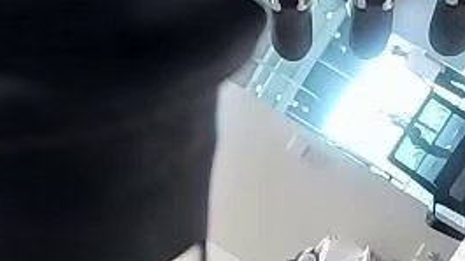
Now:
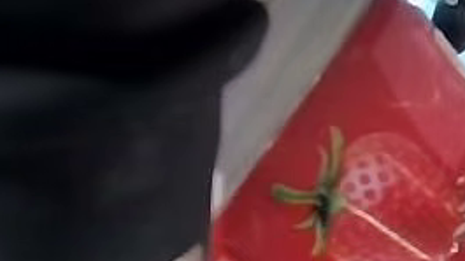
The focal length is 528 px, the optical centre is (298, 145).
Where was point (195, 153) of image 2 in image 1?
on the gripper
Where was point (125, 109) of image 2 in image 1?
on the gripper
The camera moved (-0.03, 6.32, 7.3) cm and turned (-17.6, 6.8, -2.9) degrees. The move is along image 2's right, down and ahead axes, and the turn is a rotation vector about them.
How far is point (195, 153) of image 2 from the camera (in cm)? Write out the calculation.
In image 1: it moves with the camera, so can't triangulate
Depth by eye ≈ 6.3 cm
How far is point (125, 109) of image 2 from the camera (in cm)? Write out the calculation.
In image 1: it moves with the camera, so can't triangulate
Depth by eye ≈ 5.4 cm
